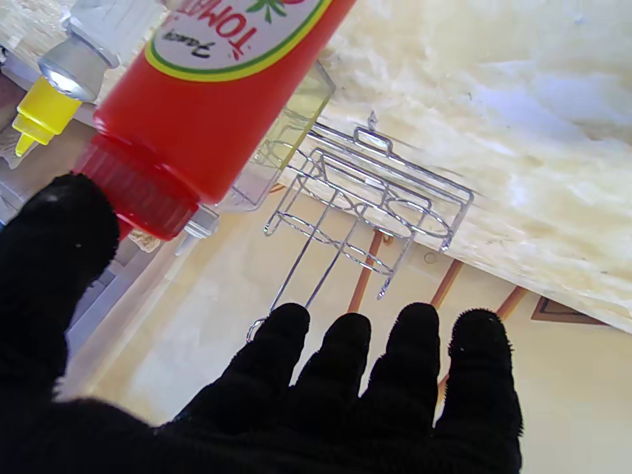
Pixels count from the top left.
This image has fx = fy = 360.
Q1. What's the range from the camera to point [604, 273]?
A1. Maybe 28.6 cm.

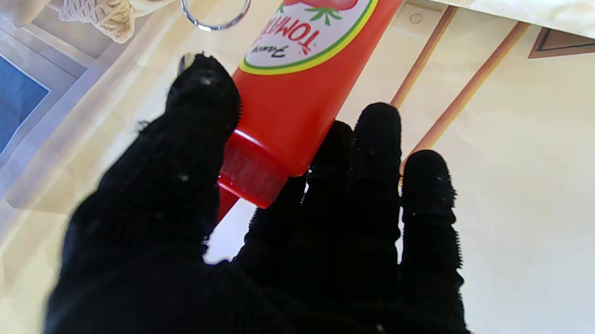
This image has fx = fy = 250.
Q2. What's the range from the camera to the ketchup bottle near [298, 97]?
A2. Maybe 10.5 cm.

